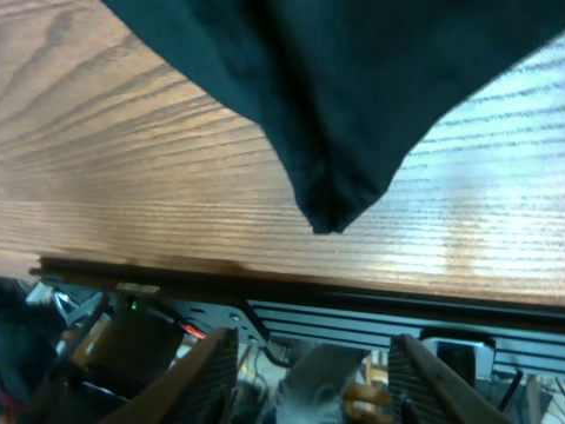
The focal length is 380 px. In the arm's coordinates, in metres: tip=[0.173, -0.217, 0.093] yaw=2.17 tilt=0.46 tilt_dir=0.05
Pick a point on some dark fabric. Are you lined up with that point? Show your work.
Dark fabric: pixel (344, 71)
Where the gripper would land: (375, 121)
Offset right in the picture ≈ -0.015 m
Offset up in the picture ≈ 0.019 m
Picture right, in the arm's axes = (cos(yaw), sin(yaw)) = (cos(2.17), sin(2.17)) = (-0.564, 0.826)
Picture up, in the arm's axes = (-sin(yaw), cos(yaw)) = (-0.826, -0.564)
Move = offset right · picture right + offset up · picture up = -0.015 · (-0.564, 0.826) + 0.019 · (-0.826, -0.564) = (-0.007, -0.023) m
Goal = tip + move = (0.173, -0.217) + (-0.007, -0.023) = (0.166, -0.240) m
Length of the move = √((-0.007)² + (-0.023)²) = 0.024 m
Lined up (within 0.02 m)? 0.024 ≥ 0.02, so no
